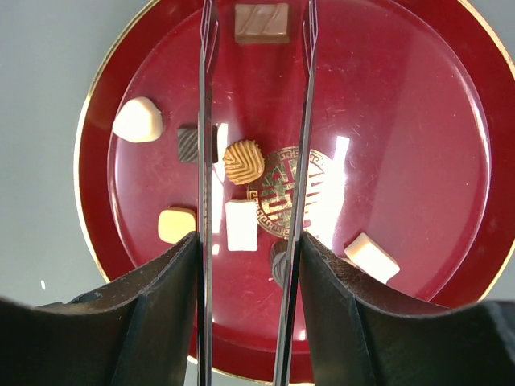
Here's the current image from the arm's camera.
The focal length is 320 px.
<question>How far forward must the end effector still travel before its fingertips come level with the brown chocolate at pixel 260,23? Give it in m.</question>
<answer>0.131 m</answer>
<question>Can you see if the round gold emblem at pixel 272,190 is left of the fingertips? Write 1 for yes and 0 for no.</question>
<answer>0</answer>
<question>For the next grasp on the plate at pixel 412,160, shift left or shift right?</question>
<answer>right</answer>
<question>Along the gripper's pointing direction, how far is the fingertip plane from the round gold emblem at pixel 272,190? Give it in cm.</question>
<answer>7.2 cm</answer>
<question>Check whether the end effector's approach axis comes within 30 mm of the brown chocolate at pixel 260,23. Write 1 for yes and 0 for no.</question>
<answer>0</answer>
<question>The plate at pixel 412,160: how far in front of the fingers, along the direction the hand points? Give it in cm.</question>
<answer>8.3 cm</answer>
